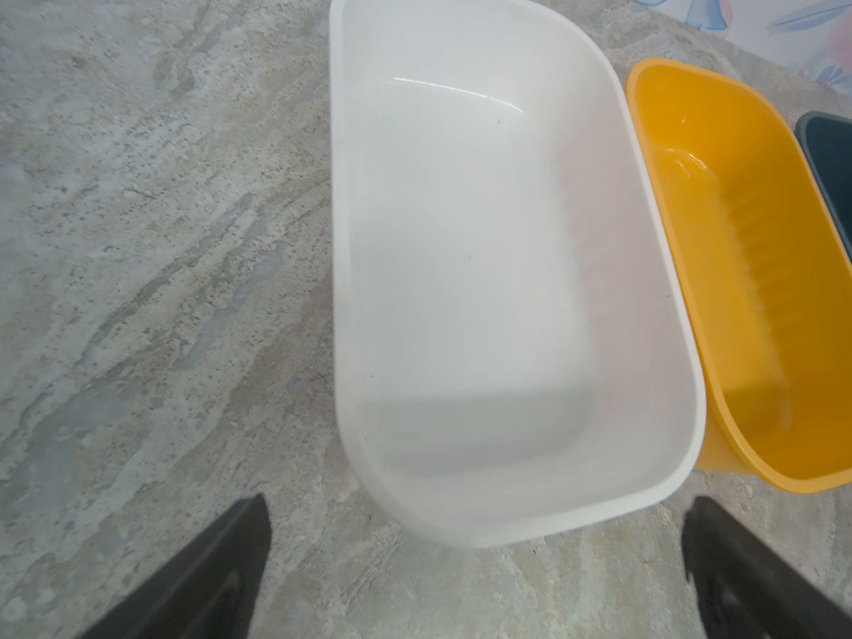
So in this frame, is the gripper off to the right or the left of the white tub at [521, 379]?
Left
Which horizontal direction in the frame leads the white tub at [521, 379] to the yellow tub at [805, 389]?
Right
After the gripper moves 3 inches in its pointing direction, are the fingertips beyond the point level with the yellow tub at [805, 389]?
No
